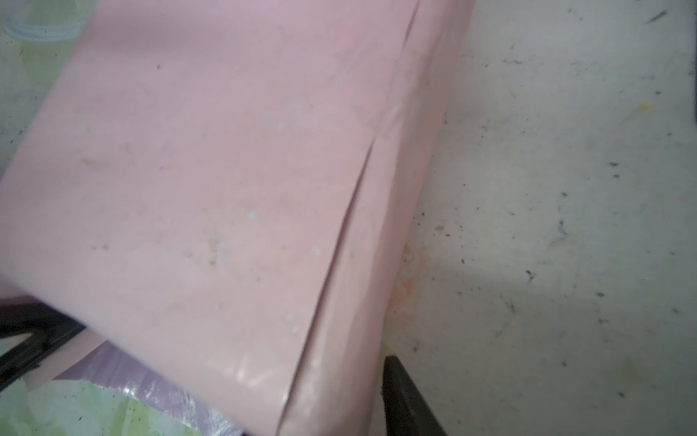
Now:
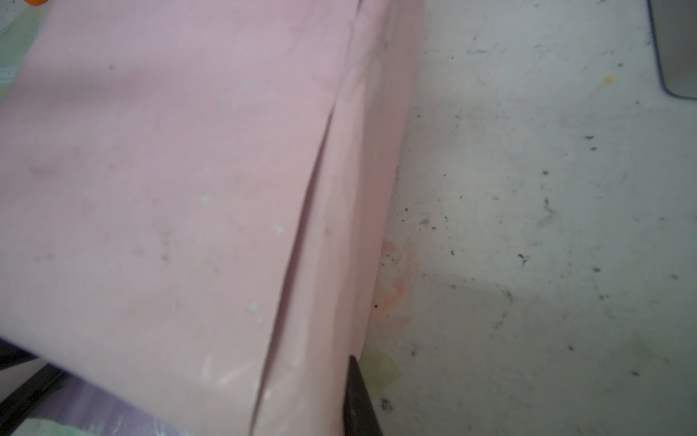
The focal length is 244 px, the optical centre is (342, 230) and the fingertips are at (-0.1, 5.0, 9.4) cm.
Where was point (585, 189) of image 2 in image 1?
[601, 215]
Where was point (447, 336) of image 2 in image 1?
[449, 338]
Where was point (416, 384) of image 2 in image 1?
[415, 378]
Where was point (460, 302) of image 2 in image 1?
[464, 308]
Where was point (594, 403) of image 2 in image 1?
[578, 415]
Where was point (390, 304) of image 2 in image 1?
[398, 301]
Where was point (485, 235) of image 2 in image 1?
[496, 248]
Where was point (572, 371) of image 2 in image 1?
[562, 385]
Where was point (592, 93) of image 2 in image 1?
[624, 119]
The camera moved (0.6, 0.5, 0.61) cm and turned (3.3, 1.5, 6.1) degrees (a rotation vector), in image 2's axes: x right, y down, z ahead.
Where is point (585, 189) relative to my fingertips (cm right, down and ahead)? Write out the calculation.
Match in image 1: (601, 215)
Lens distortion: small, but non-square pixels can throw off triangulation
Depth ≈ 11.0 cm
Right of the camera = (x - centre x) × depth / focal length = (585 - 342) × 11.0 / 244 = 11.0 cm
Down from the camera = (y - centre y) × depth / focal length = (189 - 230) × 11.0 / 244 = -1.8 cm
From the fingertips = (right, down, depth) - fingertips = (11.0, -1.8, 11.0) - (-0.1, 5.0, 9.4) = (11.1, -6.8, 1.6) cm
Would closing now pinch that exact spot? no
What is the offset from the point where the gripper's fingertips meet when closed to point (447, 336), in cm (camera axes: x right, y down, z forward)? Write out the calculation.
Match in image 1: (449, 338)
Lens distortion: small
Without the rotation = (449, 338) rotated by (-3.3, -1.5, -6.1) degrees = (456, 342)
Parallax in x = 456 - 447 = 9 px, too small to triangulate
Depth ≈ 10.7 cm
Right of the camera ≈ 4.6 cm
Down from the camera ≈ 4.3 cm
From the fingertips = (right, down, depth) - fingertips = (4.6, 4.3, 10.7) - (-0.1, 5.0, 9.4) = (4.7, -0.7, 1.3) cm
Would closing now pinch that exact spot? maybe
